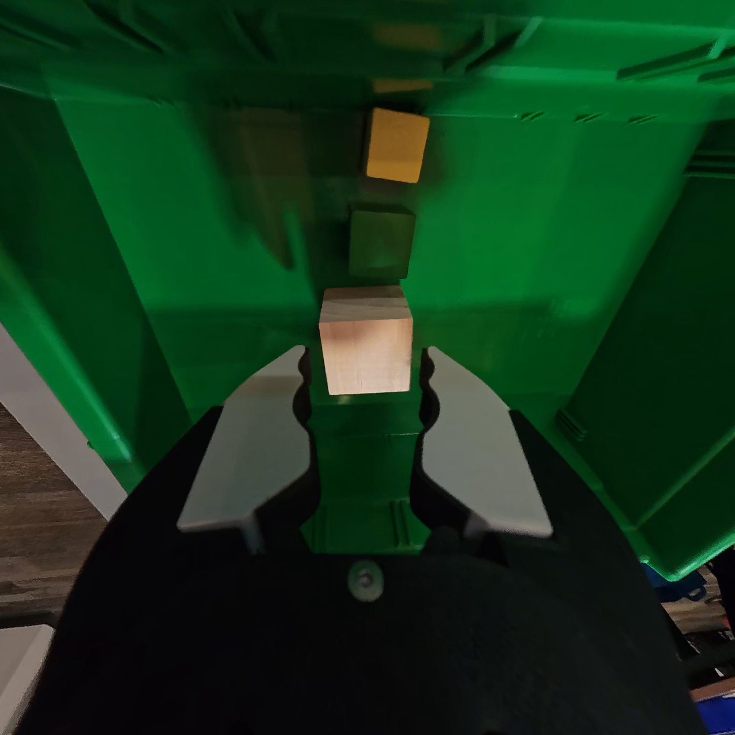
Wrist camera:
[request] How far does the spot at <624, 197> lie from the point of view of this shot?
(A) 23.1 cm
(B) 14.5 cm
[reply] B
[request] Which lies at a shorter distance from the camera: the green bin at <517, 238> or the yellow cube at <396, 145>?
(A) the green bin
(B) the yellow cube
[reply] B
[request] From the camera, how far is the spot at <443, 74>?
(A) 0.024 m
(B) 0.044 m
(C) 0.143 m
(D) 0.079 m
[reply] D
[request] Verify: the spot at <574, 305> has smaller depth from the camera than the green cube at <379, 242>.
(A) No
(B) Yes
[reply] A
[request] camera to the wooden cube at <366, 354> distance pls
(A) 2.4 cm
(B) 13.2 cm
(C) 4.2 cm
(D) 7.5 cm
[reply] B
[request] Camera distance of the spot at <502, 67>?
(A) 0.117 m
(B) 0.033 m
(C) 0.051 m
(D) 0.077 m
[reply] D
